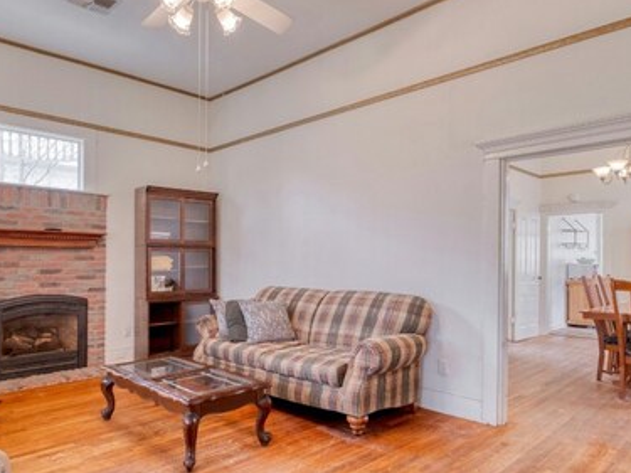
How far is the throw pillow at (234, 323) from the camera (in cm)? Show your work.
Edges: (233, 299), (238, 342)
Actual size ≈ 40.7 cm
Size in pixels = √((238 − 233)² + (342 − 299)²) = 43 px
Focal length ≈ 460 px
Depth = focal length × actual size ÷ size in pixels = 460 × 40.7 ÷ 43 = 435.4 cm
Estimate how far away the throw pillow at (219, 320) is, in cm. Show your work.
Edges: (217, 298), (219, 337)
Actual size ≈ 37.1 cm
Size in pixels = √((219 − 217)² + (337 − 298)²) = 39 px
Depth = focal length × actual size ÷ size in pixels = 460 × 37.1 ÷ 39 = 437.6 cm
